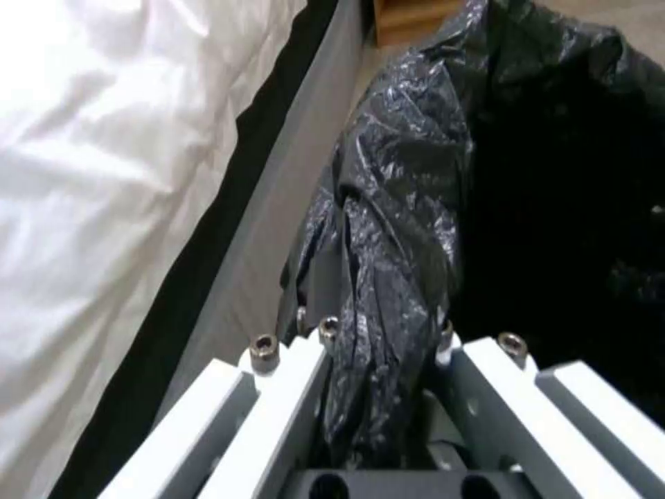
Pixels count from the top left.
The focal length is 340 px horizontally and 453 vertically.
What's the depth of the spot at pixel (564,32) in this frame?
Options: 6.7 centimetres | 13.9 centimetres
13.9 centimetres
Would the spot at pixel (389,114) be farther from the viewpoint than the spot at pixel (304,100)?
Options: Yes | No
No
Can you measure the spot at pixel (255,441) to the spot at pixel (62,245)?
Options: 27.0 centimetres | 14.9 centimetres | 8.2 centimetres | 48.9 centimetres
27.0 centimetres
